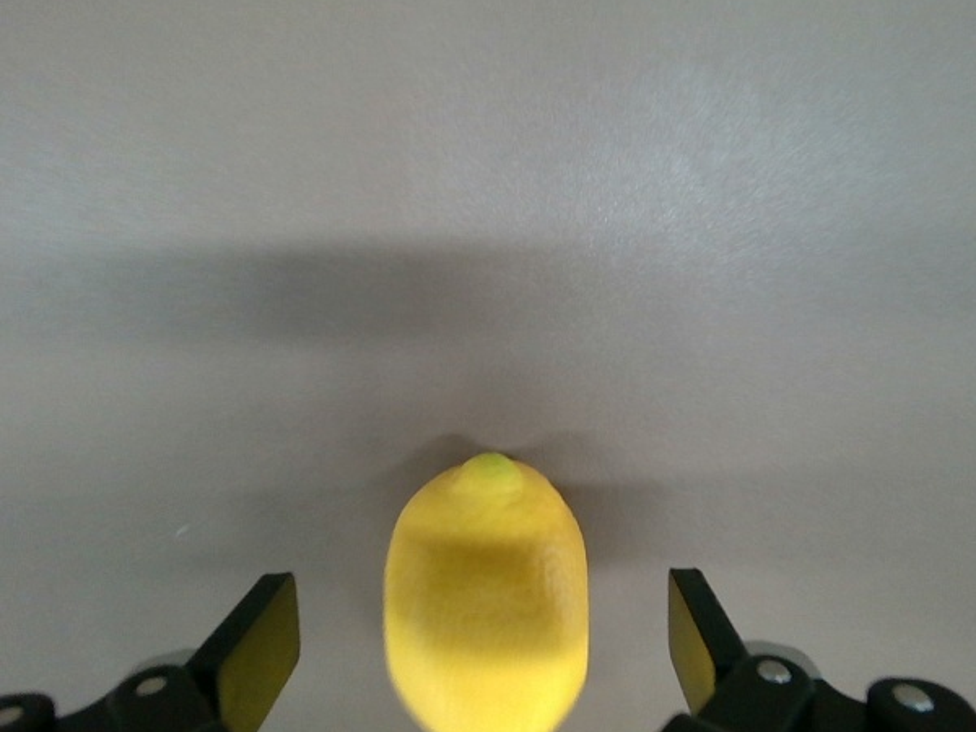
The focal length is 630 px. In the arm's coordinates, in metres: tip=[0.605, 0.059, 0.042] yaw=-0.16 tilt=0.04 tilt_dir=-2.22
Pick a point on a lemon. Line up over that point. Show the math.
Lemon: at (485, 581)
Spot straight below the gripper: (483, 581)
Offset right in the image ~ 0.001 m
Offset up in the image ~ 0.001 m
Image right, in the arm's axes = (cos(yaw), sin(yaw)) = (cos(-0.16), sin(-0.16)) = (0.987, -0.159)
Image up, in the arm's axes = (-sin(yaw), cos(yaw)) = (0.159, 0.987)
Move = offset right * image right + offset up * image up = 0.001 * (0.987, -0.159) + 0.001 * (0.159, 0.987) = (0.001, 0.001) m
Goal = tip + move = (0.605, 0.059) + (0.001, 0.001) = (0.606, 0.060) m
Distance to move = sqrt(0.001**2 + 0.001**2) = 0.001 m
Lined up to begin with (within 0.02 m)? 0.001 < 0.02, so yes
